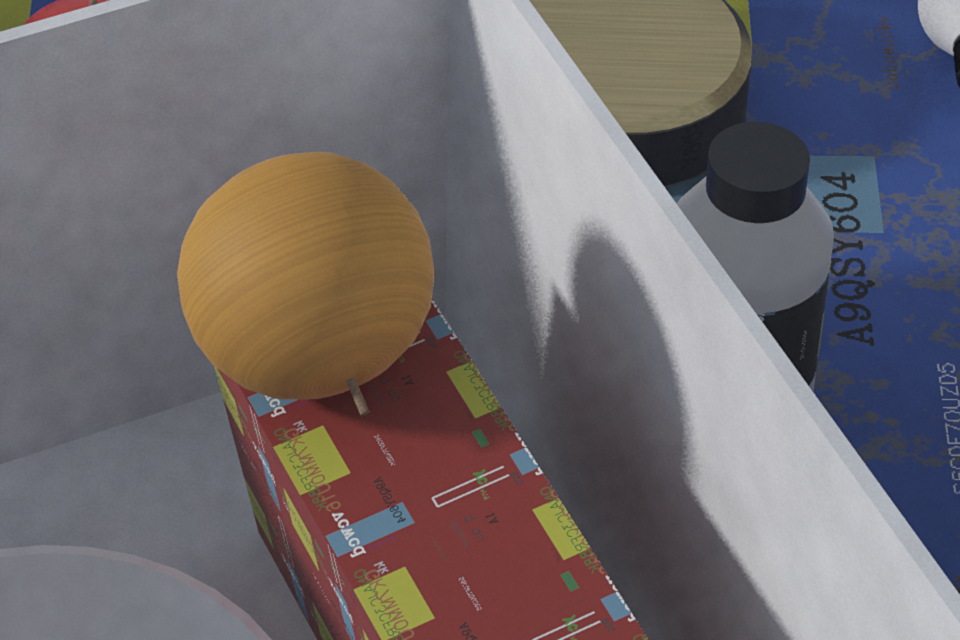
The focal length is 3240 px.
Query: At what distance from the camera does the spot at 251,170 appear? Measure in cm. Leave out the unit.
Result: 85.2
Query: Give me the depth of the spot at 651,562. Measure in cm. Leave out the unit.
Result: 93.2
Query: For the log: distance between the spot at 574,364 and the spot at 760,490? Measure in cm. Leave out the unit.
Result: 11.8
